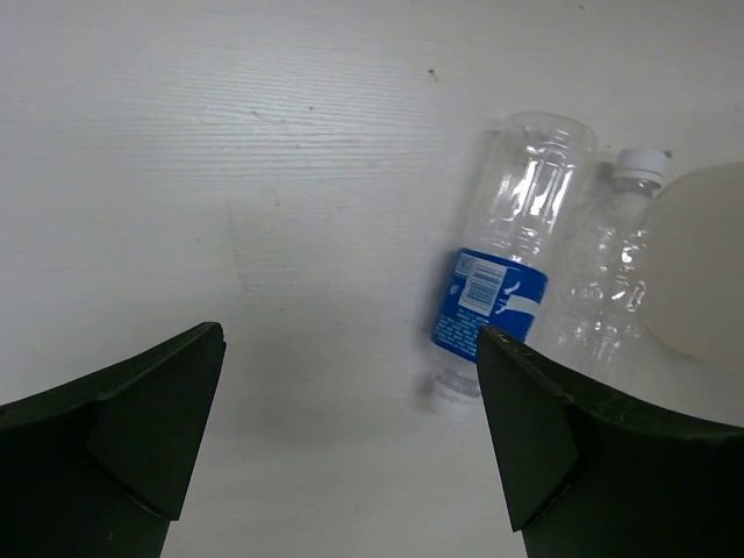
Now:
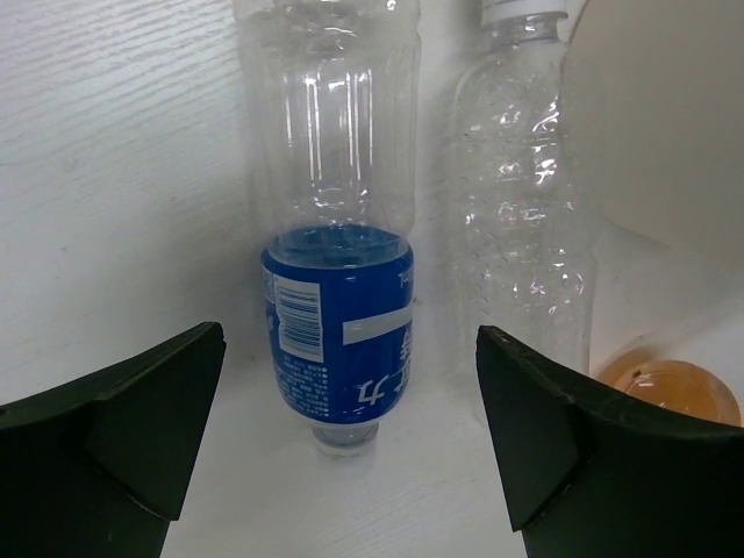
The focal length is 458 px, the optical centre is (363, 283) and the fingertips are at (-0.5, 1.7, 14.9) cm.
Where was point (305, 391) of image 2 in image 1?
[465, 334]
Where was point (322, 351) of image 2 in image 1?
[491, 309]
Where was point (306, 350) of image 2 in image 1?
[480, 306]
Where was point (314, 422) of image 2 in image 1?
[458, 362]
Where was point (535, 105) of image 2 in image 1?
[622, 230]
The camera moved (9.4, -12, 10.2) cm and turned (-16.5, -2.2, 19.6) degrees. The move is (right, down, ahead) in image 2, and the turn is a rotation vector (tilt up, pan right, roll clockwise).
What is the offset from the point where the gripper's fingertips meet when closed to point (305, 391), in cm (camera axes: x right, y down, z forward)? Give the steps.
Match in image 1: (465, 334)
Lens distortion: small
Without the rotation = (465, 334) rotated by (16.5, 2.2, -19.6) degrees = (474, 162)
Parallax in y = 162 - 391 = -229 px
Pixels from centre = 162 - 283 = -121 px
Depth = (focal length * move down - pixels from centre * move ahead) / parallax = (458 * (-12) - (-121) * 10.2) / (-229) = (-5496 - (-1234.2)) / (-229) = -4261.8 / (-229) = 18.6 cm
Right of the camera = (x - centre x) * depth / focal length = (305 - 363) * 18.6 / 458 = -2.4 cm
Down from the camera = (y - centre y) * depth / focal length = (391 - 283) * 18.6 / 458 = 4.4 cm
From the fingertips = (right, down, depth) - fingertips = (-2.4, 4.4, 18.6) - (-0.5, 1.7, 14.9) = (-1.9, 2.7, 3.7) cm
If I closed now, would that point be between the fingertips? no
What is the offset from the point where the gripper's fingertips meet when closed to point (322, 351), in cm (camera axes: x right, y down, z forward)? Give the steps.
Match in image 1: (491, 309)
Lens distortion: small
Without the rotation = (491, 309) rotated by (16.5, 2.2, -19.6) degrees = (494, 127)
Parallax in y = 127 - 351 = -224 px
Pixels from centre = 127 - 283 = -156 px
Depth = (focal length * move down - pixels from centre * move ahead) / parallax = (458 * (-12) - (-156) * 10.2) / (-224) = (-5496 - (-1591.2)) / (-224) = -3904.8 / (-224) = 17.4 cm
Right of the camera = (x - centre x) * depth / focal length = (322 - 363) * 17.4 / 458 = -1.6 cm
Down from the camera = (y - centre y) * depth / focal length = (351 - 283) * 17.4 / 458 = 2.6 cm
From the fingertips = (right, down, depth) - fingertips = (-1.6, 2.6, 17.4) - (-0.5, 1.7, 14.9) = (-1.1, 0.9, 2.5) cm
If I closed now, would that point be between the fingertips? no
